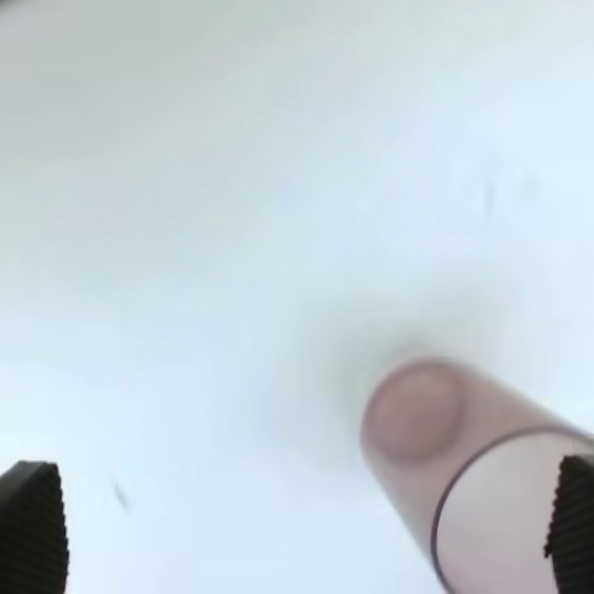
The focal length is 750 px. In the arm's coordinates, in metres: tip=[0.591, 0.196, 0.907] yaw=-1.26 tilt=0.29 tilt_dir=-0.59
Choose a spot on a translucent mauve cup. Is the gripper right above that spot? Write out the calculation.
Translucent mauve cup: at (463, 452)
Spot straight below the gripper: (187, 278)
Gap right in the picture ≈ 0.078 m
Gap up in the picture ≈ -0.046 m
Picture right, in the arm's axes = (cos(yaw), sin(yaw)) = (cos(-1.26), sin(-1.26)) = (0.306, -0.952)
Picture up, in the arm's axes = (-sin(yaw), cos(yaw)) = (0.952, 0.306)
Move = gap right * picture right + gap up * picture up = 0.078 * (0.306, -0.952) + (-0.046) * (0.952, 0.306) = (-0.020, -0.088) m
New position = tip + move = (0.591, 0.196) + (-0.020, -0.088) = (0.571, 0.108) m
Length of the move = sqrt((-0.020)^2 + (-0.088)^2) = 0.090 m
Lined up (within 0.02 m)? 0.090 >= 0.02, so no
